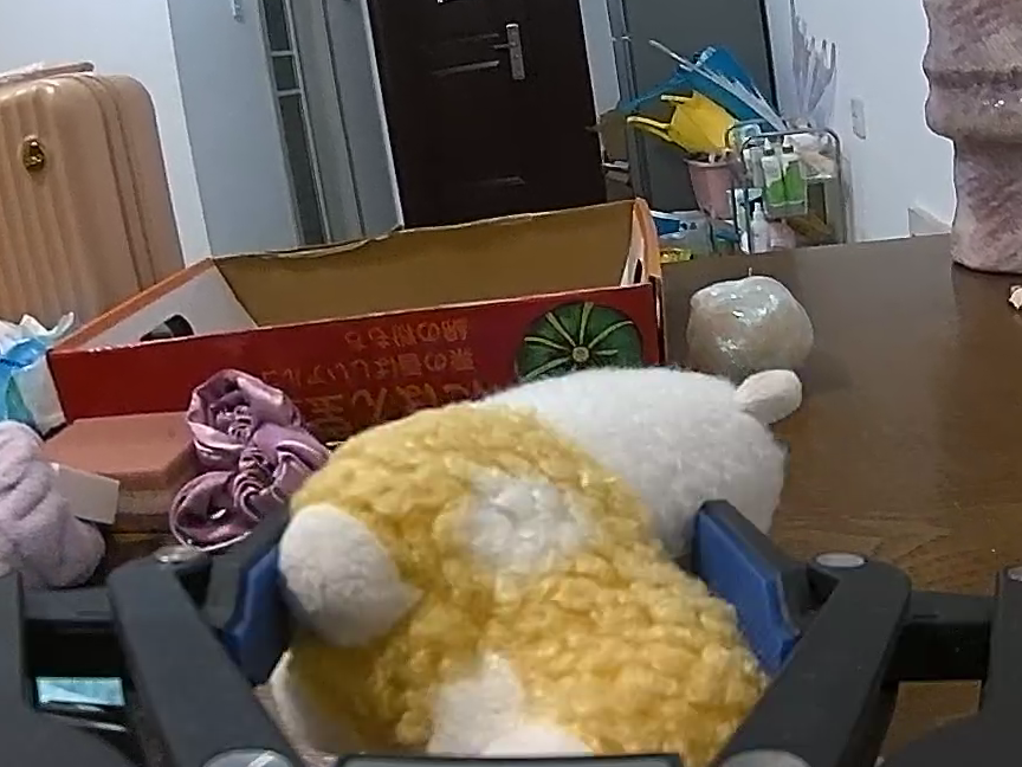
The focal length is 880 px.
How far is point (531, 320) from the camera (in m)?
0.393
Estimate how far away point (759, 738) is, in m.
0.062
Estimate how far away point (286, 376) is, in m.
0.415
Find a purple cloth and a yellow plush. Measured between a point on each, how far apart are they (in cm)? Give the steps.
Purple cloth: at (256, 450), depth ≈ 34.4 cm
Yellow plush: at (485, 590), depth ≈ 10.4 cm
Difference in the image plane ≈ 10.3 cm
Depth difference = 34.4 − 10.4 = 24.0 cm
Straight-line distance = √(difference in the image plane² + depth difference²) = √(10.3² + 24.0²) = 26.1 cm
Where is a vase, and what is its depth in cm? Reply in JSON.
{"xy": [1011, 65], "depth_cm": 48.3}
